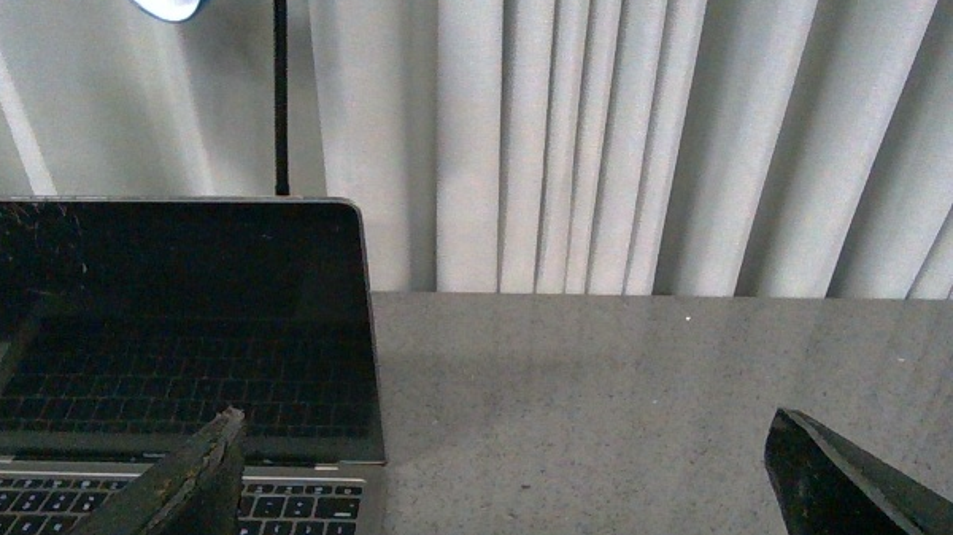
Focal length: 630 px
1. If the gripper were to line up with the laptop at <54, 378>, would it shift left or right?
left
2. What's the depth of the laptop at <54, 378> in this frame? Round it.
37 centimetres
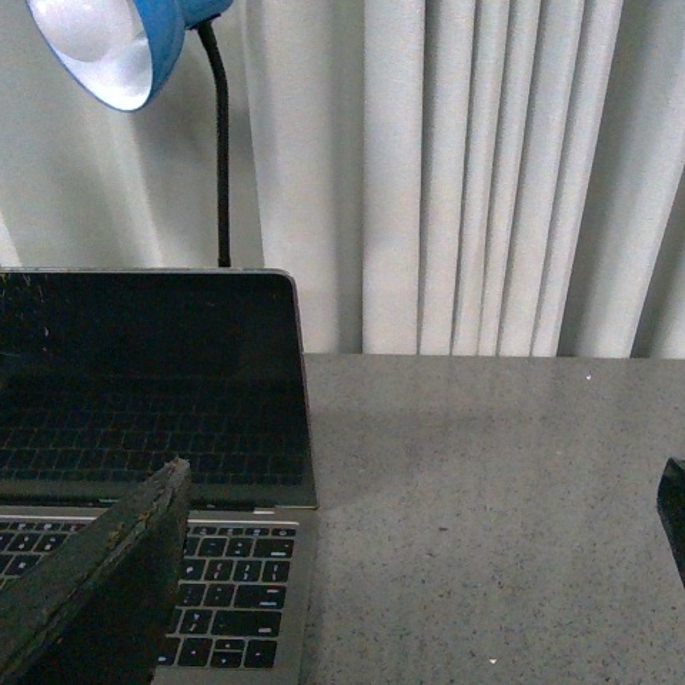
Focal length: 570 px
3. If the gripper were to line up with the blue desk lamp at <120, 46>, would it shift left or right?
left
4. What's the depth of the blue desk lamp at <120, 46> in this frame? Round it.
35 centimetres
